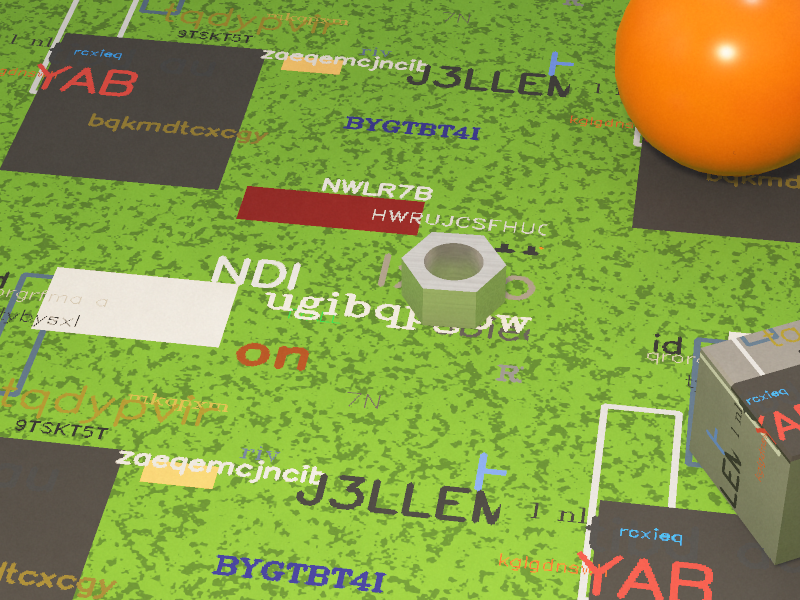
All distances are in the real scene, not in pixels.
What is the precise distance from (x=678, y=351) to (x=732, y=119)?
7.3 cm

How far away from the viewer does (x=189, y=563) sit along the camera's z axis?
56.3 centimetres

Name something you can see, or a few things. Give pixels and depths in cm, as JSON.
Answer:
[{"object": "nut", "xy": [453, 280], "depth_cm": 62.7}]

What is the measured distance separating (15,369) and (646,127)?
0.650 ft

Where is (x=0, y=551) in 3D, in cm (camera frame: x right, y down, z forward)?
(-10.0, 6.3, 56.6)

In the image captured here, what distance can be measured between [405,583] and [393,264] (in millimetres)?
126

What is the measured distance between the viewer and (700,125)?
0.653 meters

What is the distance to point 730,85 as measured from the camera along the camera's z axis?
64.4 cm

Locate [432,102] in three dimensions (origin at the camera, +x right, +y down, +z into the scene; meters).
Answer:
(0.010, -0.063, 0.718)

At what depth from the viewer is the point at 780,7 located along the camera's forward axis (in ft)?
2.120

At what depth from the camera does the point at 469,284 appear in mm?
626

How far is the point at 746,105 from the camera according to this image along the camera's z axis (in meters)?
0.646

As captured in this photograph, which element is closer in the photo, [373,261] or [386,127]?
[373,261]

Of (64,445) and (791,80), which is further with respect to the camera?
(791,80)

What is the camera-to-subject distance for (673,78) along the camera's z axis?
651 mm

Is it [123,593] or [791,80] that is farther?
[791,80]

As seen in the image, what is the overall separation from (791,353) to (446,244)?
11.6 centimetres

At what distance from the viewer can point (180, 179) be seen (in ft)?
2.253
